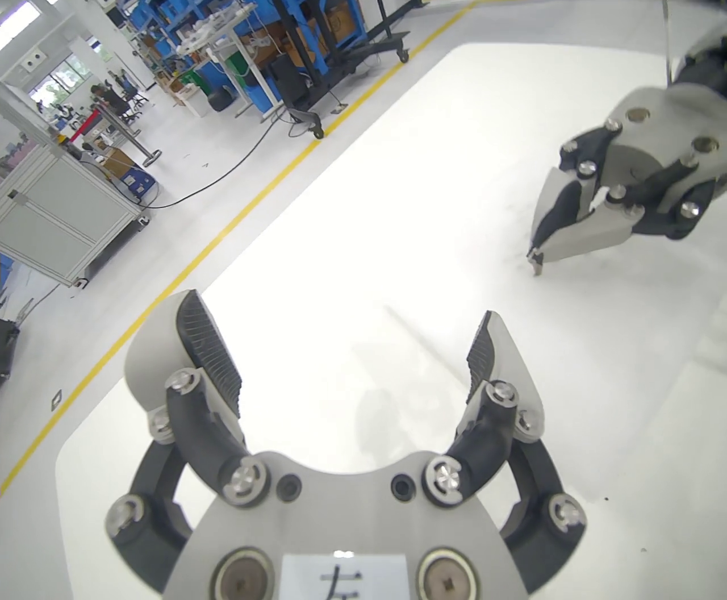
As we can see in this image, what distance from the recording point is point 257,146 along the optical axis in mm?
2286

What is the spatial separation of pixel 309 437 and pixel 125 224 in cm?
302.6

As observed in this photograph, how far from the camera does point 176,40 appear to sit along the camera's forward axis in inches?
151.99

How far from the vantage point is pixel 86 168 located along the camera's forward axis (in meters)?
1.995

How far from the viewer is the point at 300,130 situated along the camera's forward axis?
2.100m

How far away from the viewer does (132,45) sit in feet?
14.816

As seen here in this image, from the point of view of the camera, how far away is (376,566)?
0.153 feet

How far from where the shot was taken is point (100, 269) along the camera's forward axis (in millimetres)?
2349

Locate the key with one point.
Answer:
(537, 265)

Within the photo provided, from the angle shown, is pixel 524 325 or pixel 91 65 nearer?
pixel 524 325

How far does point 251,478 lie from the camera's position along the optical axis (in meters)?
0.058

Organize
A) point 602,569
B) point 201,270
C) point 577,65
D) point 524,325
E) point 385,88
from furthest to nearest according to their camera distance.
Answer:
point 385,88
point 201,270
point 577,65
point 524,325
point 602,569

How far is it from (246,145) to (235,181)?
1.728ft

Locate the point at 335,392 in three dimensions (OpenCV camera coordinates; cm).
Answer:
(-1.7, 8.8, 25.9)

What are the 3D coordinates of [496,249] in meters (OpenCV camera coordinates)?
(0.141, -0.050, 0.264)

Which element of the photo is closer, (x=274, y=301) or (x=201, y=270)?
(x=274, y=301)

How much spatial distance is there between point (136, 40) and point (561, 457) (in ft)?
25.602

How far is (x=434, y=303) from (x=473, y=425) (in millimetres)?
189
